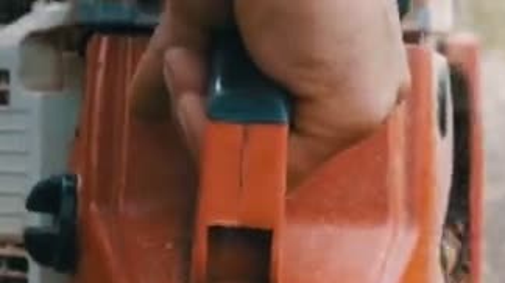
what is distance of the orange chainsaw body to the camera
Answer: 100.2 cm
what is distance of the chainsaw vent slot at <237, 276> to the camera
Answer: 102.2 cm
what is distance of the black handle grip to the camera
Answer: 100.8 cm
